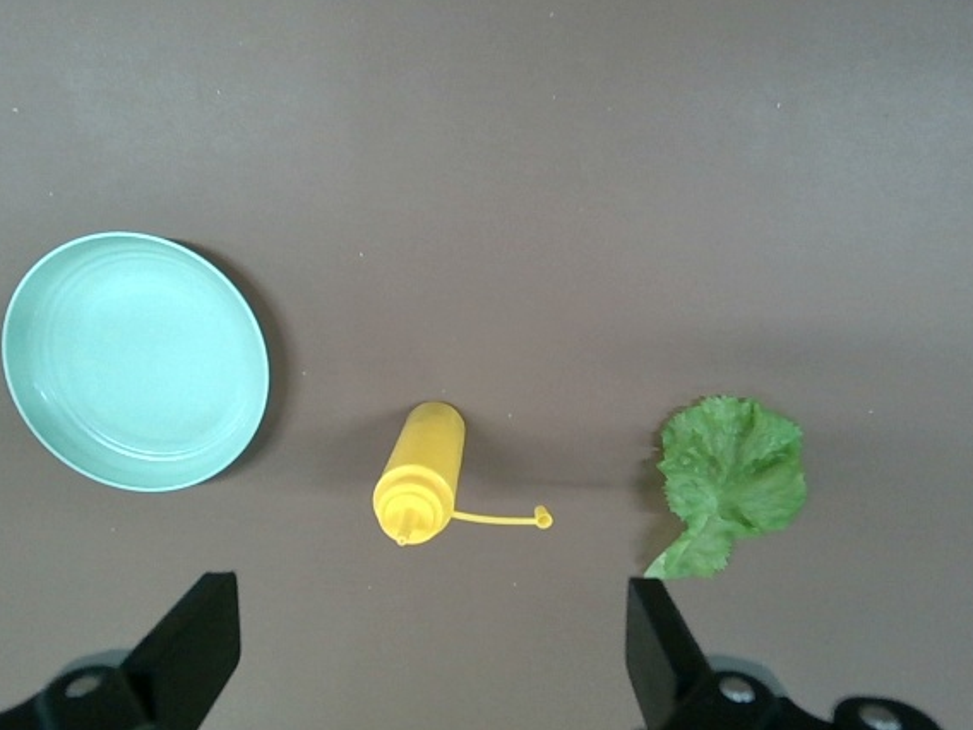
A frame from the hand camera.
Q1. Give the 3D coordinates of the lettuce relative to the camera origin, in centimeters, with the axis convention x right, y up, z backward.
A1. 19.3, -9.1, -51.5

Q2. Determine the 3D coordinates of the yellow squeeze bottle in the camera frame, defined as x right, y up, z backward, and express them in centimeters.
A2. -3.6, -7.5, -37.4

